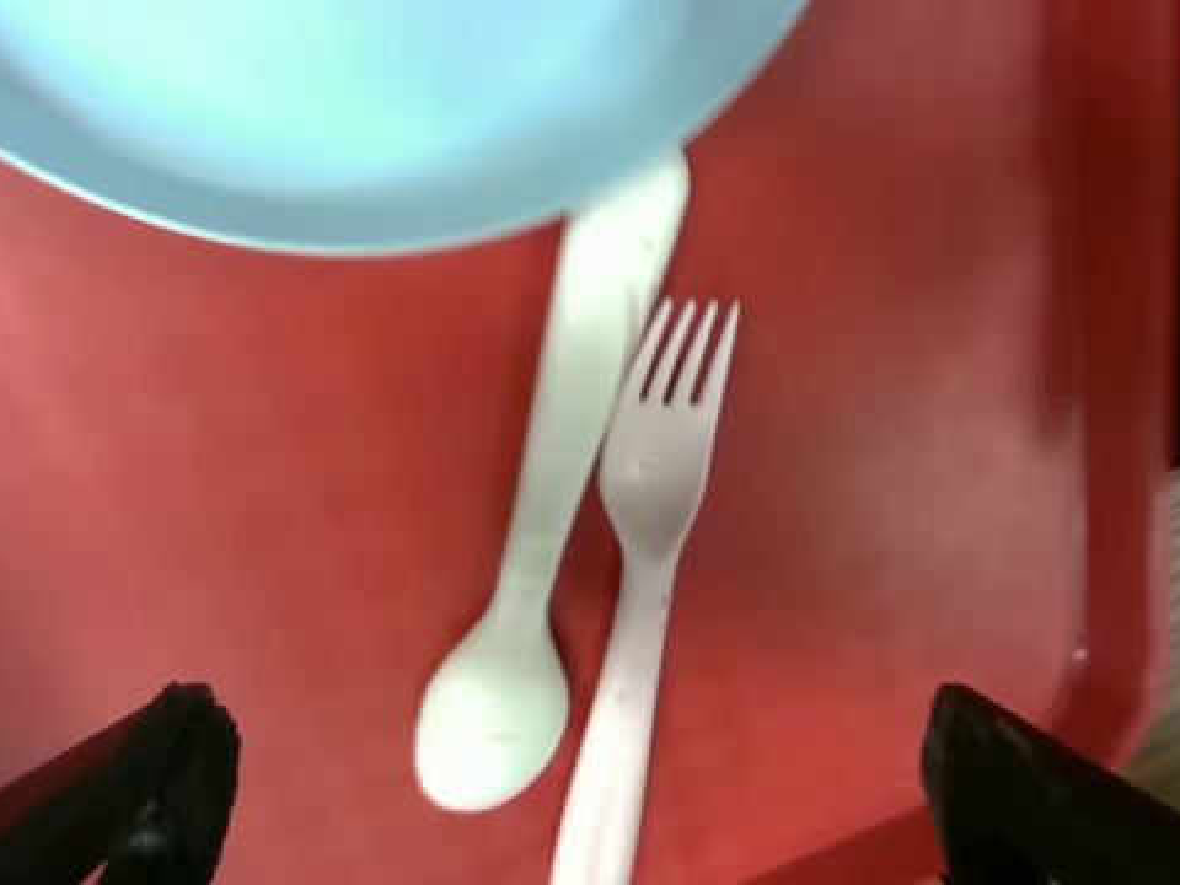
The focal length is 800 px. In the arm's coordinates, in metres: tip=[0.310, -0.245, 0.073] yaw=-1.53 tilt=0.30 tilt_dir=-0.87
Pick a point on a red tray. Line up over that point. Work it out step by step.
Red tray: at (156, 438)
Where the gripper would land: (490, 503)
Gap right in the picture ≈ -0.063 m
Gap up in the picture ≈ 0.019 m
Picture right, in the arm's axes = (cos(yaw), sin(yaw)) = (cos(-1.53), sin(-1.53)) = (0.041, -0.999)
Picture up, in the arm's axes = (-sin(yaw), cos(yaw)) = (0.999, 0.041)
Move = gap right · picture right + gap up · picture up = -0.063 · (0.041, -0.999) + 0.019 · (0.999, 0.041) = (0.016, 0.064) m
Goal = tip + move = (0.310, -0.245) + (0.016, 0.064) = (0.326, -0.181) m
Length of the move = √(0.016² + 0.064²) = 0.066 m
Lined up already (within 0.02 m)? 0.066 ≥ 0.02, so no
